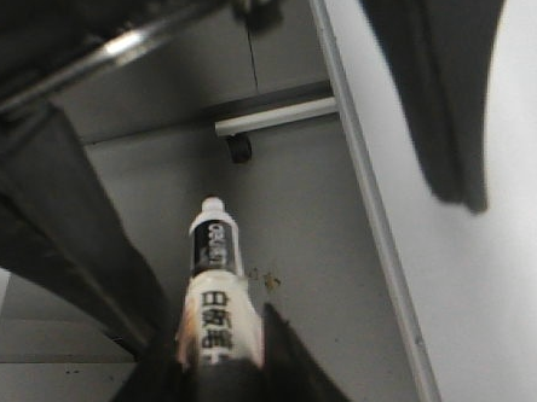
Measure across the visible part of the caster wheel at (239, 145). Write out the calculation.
Physical size ~ 6.8 cm
Edge pixels: (237, 134), (244, 164)
Size in the image = sqrt((244 - 237)**2 + (164 - 134)**2) = 31 px
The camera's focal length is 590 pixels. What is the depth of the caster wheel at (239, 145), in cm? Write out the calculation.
Depth = focal length * physical size / size in the image = 590 * 6.8 / 31 = 129.4 cm
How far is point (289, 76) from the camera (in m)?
1.19
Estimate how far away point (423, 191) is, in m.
0.41
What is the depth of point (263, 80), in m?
1.19
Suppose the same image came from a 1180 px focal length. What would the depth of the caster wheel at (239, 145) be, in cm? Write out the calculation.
Depth = focal length * physical size / size in the image = 1180 * 6.8 / 31 = 258.8 cm
